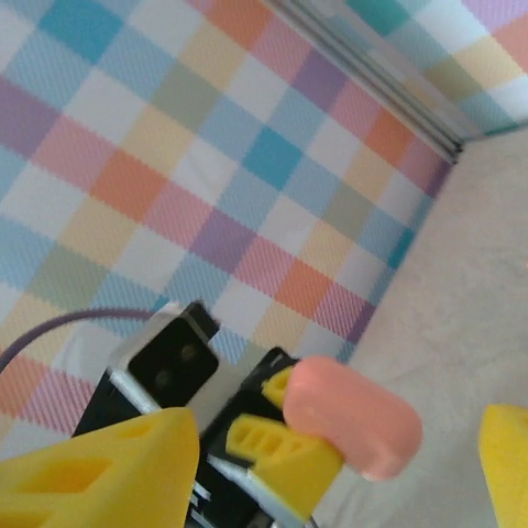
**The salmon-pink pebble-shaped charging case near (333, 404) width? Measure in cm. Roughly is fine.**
about 3 centimeters

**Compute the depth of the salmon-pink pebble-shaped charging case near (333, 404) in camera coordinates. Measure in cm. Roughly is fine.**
about 17 centimeters

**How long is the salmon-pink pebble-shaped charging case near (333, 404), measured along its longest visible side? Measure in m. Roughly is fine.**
about 0.06 meters

